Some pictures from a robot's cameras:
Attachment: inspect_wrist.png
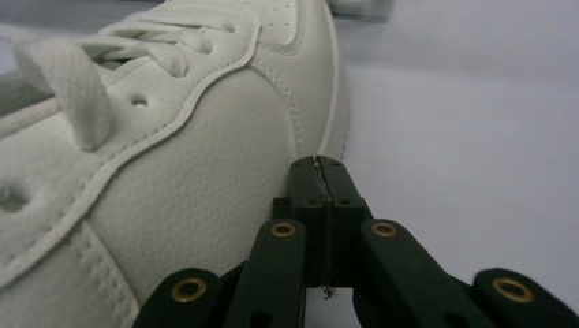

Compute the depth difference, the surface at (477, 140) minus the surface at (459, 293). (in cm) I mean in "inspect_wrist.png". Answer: 9.0 centimetres
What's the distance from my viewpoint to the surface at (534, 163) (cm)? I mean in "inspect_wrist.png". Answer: 13.1 centimetres
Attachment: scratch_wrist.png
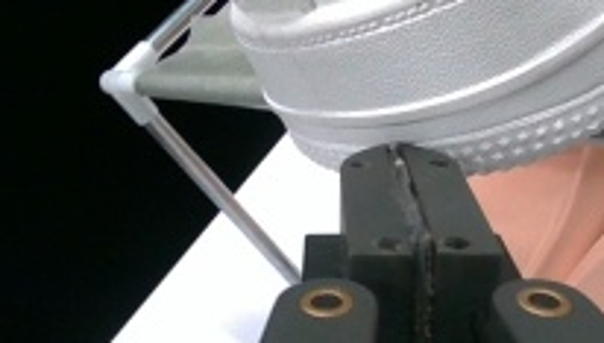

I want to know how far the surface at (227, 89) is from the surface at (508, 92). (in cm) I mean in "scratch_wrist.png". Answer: 13.6 centimetres
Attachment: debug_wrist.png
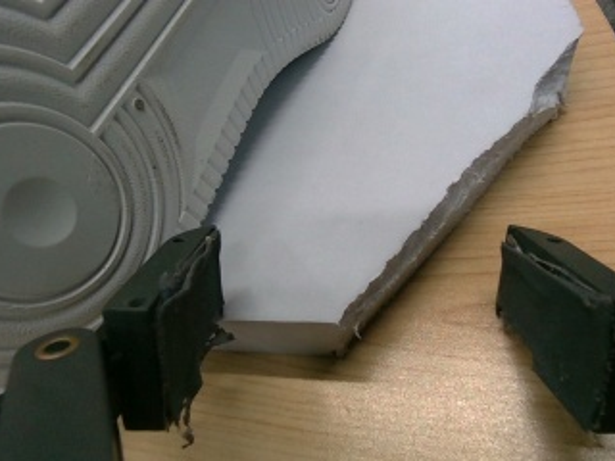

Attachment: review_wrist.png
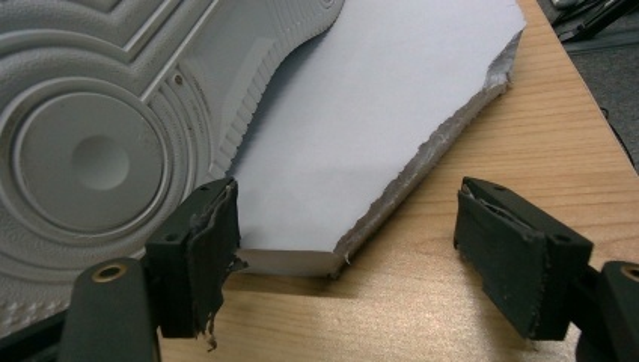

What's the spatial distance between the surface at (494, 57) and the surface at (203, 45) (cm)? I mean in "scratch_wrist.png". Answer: 18.8 centimetres
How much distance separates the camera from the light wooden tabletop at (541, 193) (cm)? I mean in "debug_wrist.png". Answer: 12.3 centimetres
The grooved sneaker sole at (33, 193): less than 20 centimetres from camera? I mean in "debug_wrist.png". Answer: yes
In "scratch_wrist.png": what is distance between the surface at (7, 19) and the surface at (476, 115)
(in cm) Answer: 105.9 centimetres
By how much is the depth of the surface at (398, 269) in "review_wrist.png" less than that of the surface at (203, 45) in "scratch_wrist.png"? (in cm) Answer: 15.6 centimetres
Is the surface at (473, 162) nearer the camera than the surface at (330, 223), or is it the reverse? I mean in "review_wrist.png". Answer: the surface at (330, 223)
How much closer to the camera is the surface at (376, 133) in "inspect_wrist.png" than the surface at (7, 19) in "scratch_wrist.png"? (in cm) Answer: 86.0 centimetres
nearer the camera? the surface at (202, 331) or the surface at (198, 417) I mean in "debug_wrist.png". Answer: the surface at (202, 331)
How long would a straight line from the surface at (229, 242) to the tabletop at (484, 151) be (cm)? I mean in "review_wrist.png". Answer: 10.1 centimetres
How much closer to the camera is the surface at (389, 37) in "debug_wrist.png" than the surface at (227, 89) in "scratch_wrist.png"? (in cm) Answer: 4.4 centimetres
